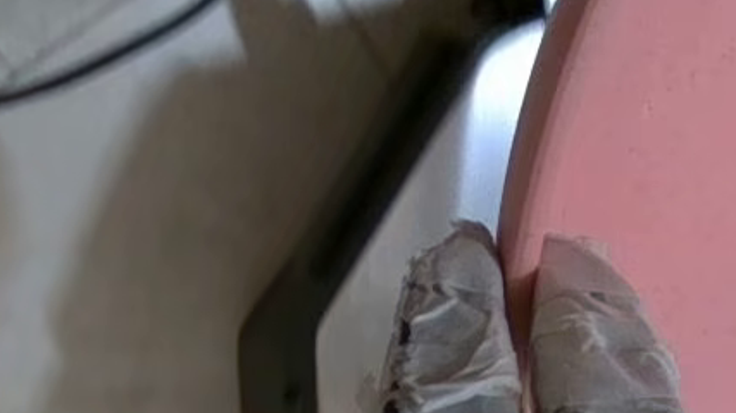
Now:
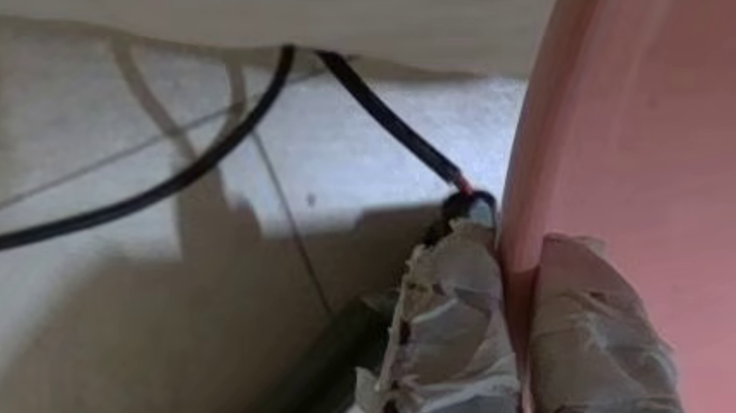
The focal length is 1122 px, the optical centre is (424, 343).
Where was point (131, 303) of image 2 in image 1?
[209, 112]
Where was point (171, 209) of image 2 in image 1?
[227, 11]
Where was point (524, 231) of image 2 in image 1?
on the gripper
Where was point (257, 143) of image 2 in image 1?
out of view
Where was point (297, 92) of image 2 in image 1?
out of view
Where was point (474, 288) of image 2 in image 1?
on the gripper
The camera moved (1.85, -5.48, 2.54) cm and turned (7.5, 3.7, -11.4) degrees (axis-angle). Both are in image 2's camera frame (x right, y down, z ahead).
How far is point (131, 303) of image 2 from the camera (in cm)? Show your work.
In image 1: (209, 112)
Lens distortion: small
With the camera's turn undone = (209, 112) rotated by (-7.5, -3.7, 11.4) degrees = (174, 214)
Shift in y = 214 - 303 = -89 px
Pixels from centre = 214 - 343 = -129 px
Depth = (focal length * move down - pixels from centre * move ahead) / shift = (1122 * (-5.48) - (-129) * 2.54) / (-89) = (-6148.56 - (-327.66)) / (-89) = -5820.9 / (-89) = 65.4 cm
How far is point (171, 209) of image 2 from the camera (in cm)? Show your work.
In image 1: (227, 11)
Lens distortion: small
With the camera's turn undone = (227, 11) rotated by (-7.5, -3.7, 11.4) degrees = (213, 123)
Shift in y = 123 - 209 = -86 px
Pixels from centre = 123 - 343 = -220 px
Depth = (focal length * move down - pixels from centre * move ahead) / shift = (1122 * (-5.48) - (-220) * 2.54) / (-86) = (-6148.56 - (-558.8)) / (-86) = -5589.76 / (-86) = 65.0 cm
